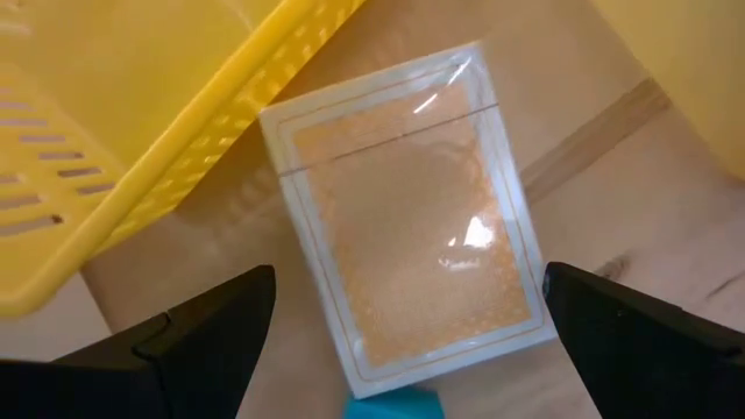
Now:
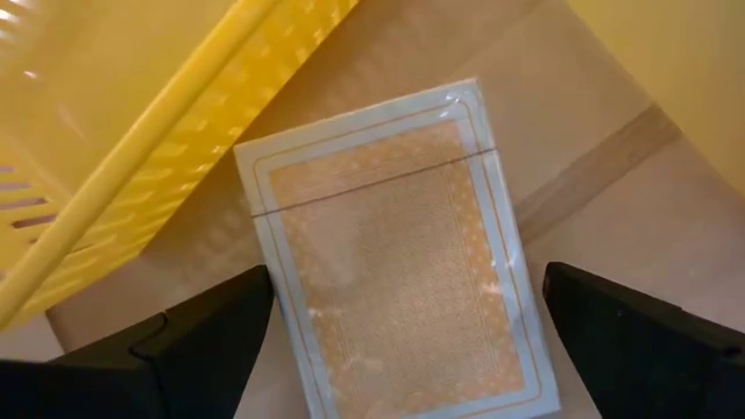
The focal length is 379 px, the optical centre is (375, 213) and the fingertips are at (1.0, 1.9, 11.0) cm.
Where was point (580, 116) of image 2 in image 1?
[585, 87]
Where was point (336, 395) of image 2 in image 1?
[361, 335]
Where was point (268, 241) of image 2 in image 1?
[294, 199]
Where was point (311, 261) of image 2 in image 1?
[334, 214]
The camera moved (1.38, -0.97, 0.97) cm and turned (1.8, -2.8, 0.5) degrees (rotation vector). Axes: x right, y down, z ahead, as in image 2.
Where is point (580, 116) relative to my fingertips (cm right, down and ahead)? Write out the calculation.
In image 1: (585, 87)
Lens distortion: small
With the camera's turn undone = (585, 87) rotated by (-1.8, 2.8, -0.5) degrees = (607, 95)
Disparity in x = 607 - 580 = 27 px
Pixels from centre = 607 - 375 = 232 px
Depth = (focal length * move right - pixels from centre * move ahead) / disparity = (379 * 1.38 - 232 * 0.97) / 27 = (523.02 - 225.04) / 27 = 297.98 / 27 = 11.0 cm
Right of the camera = (x - centre x) * depth / focal length = (580 - 375) * 11.0 / 379 = 5.9 cm
Down from the camera = (y - centre y) * depth / focal length = (116 - 213) * 11.0 / 379 = -2.8 cm
Offset = (right, down, depth) - fingertips = (5.9, -2.8, 11.0) - (1.0, 1.9, 11.0) = (4.9, -4.7, 0.0) cm
Between the fingers? no
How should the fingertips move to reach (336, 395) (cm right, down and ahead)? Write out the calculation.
In image 1: (361, 335)
Lens distortion: small
With the camera's turn undone = (361, 335) rotated by (-1.8, 2.8, -0.5) degrees = (381, 348)
Disparity in y = 348 - 395 = -47 px
Pixels from centre = 348 - 213 = 135 px
Depth = (focal length * move down - pixels from centre * move ahead) / disparity = (379 * (-0.97) - 135 * 0.97) / (-47) = (-367.63 - 130.95) / (-47) = -498.58 / (-47) = 10.6 cm
Right of the camera = (x - centre x) * depth / focal length = (336 - 375) * 10.6 / 379 = -1.1 cm
Down from the camera = (y - centre y) * depth / focal length = (395 - 213) * 10.6 / 379 = 5.1 cm
Offset = (right, down, depth) - fingertips = (-1.1, 5.1, 10.6) - (1.0, 1.9, 11.0) = (-2.1, 3.2, -0.4) cm
Between the fingers? no
